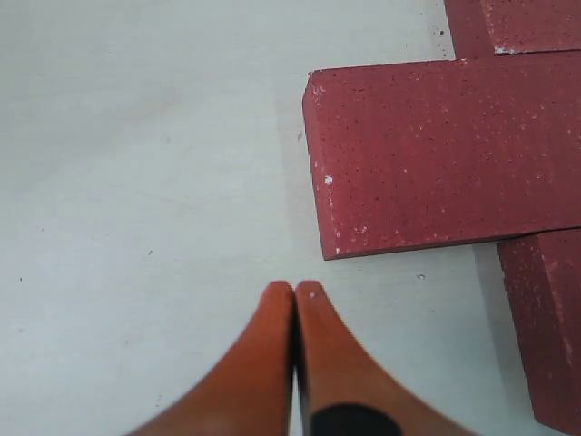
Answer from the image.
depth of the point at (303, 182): 32cm
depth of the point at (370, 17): 36cm
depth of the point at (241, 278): 30cm
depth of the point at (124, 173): 31cm
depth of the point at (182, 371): 28cm
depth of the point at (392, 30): 36cm
